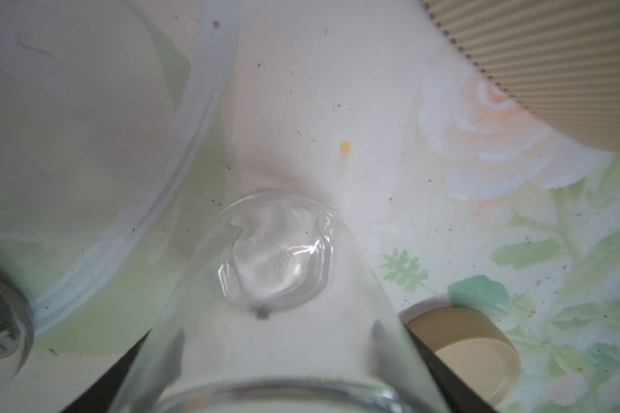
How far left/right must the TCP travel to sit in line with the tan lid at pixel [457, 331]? Around 110 millimeters right.
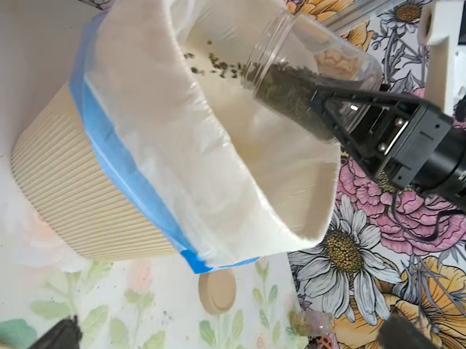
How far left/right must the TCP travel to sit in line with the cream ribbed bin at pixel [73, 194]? Around 162 millimeters left.
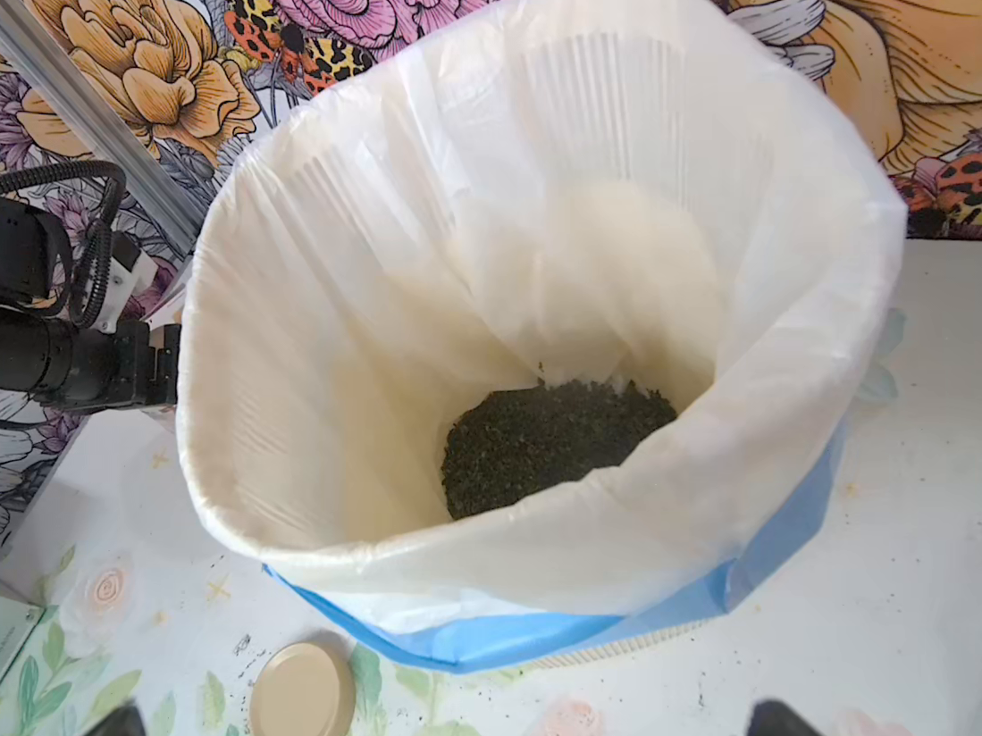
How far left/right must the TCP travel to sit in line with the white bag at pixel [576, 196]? Around 74 millimeters right.
